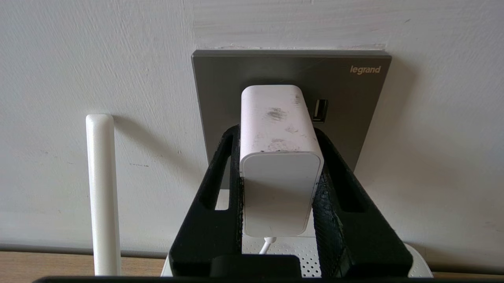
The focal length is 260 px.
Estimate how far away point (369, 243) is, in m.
0.069
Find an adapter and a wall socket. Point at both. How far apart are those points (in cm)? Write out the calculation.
Adapter: pixel (277, 157), depth ≈ 8.9 cm
Wall socket: pixel (347, 101), depth ≈ 12.4 cm
Offset across the image ≈ 4.5 cm
Depth offset = 12.4 − 8.9 = 3.5 cm
Total distance = √(offset across the image² + depth offset²) = √(4.5² + 3.5²) = 5.7 cm
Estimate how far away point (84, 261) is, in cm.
24.5
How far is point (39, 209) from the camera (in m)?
0.219
